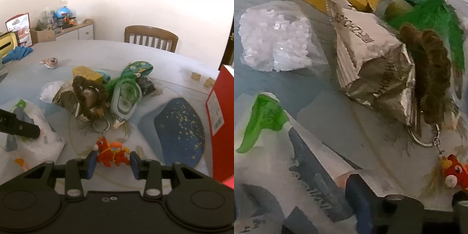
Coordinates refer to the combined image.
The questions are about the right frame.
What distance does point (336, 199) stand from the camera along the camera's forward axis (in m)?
0.137

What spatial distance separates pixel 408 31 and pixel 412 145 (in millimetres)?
80

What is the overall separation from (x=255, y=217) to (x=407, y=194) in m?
0.110

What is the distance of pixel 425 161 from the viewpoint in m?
0.235

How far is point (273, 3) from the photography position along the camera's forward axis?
0.209 meters

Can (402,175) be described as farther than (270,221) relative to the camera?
Yes

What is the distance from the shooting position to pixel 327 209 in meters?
0.137

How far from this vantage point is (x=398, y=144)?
0.231 meters

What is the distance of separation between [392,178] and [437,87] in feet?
0.215

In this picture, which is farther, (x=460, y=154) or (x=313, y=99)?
(x=460, y=154)

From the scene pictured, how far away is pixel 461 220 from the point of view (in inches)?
3.61

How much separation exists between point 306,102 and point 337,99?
0.023 metres

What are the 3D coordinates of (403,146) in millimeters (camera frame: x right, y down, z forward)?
(37, 21, 232)

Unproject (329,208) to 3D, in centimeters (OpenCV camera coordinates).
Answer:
(-0.8, 3.9, 13.7)

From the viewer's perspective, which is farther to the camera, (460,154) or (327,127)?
(460,154)

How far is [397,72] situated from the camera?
0.211 meters

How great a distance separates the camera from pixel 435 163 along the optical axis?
0.239 meters

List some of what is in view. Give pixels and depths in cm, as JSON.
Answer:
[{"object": "white plastic bag", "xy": [266, 154], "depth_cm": 13.2}, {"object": "silver foil packet", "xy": [367, 70], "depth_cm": 20.0}]
